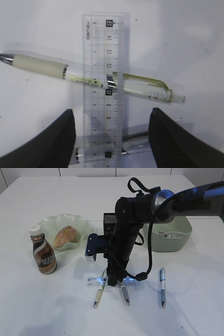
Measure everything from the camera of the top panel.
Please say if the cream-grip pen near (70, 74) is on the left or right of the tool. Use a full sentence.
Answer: Relative to the end effector, the cream-grip pen near (70, 74) falls on the left.
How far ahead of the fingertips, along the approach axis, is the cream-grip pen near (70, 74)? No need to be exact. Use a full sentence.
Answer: The approach depth from the fingertips to the cream-grip pen near (70, 74) is about 21 millimetres.
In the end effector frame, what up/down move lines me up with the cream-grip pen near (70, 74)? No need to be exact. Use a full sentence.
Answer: On the wrist cam picture, the cream-grip pen near (70, 74) is away from where the fingers aim, vertically, by 21 millimetres up.
